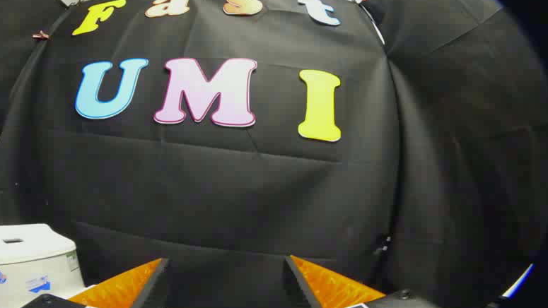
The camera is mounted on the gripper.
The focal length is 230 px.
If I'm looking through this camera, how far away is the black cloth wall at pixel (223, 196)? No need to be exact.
74cm
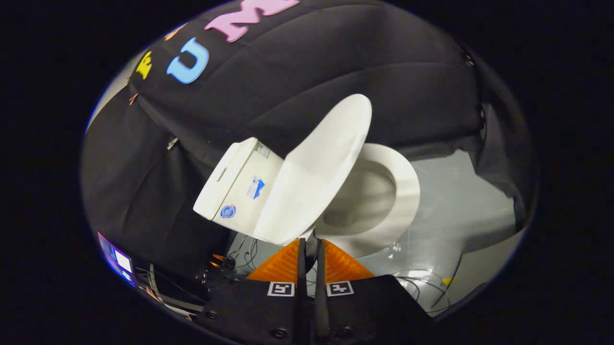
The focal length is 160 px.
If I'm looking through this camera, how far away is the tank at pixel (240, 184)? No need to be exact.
48cm
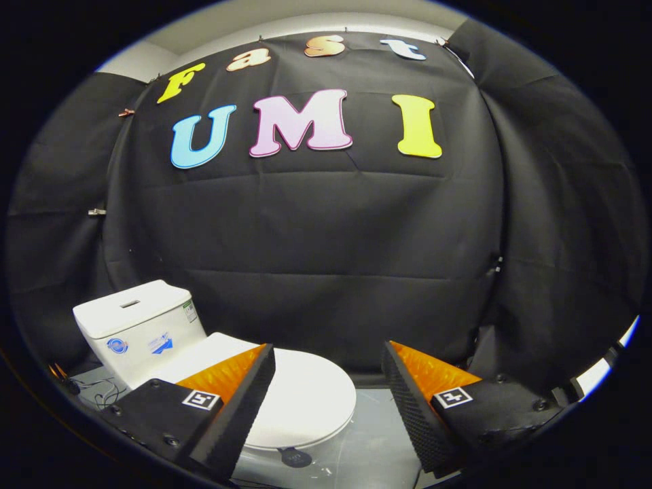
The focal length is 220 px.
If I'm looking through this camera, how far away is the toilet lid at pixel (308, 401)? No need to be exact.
31cm
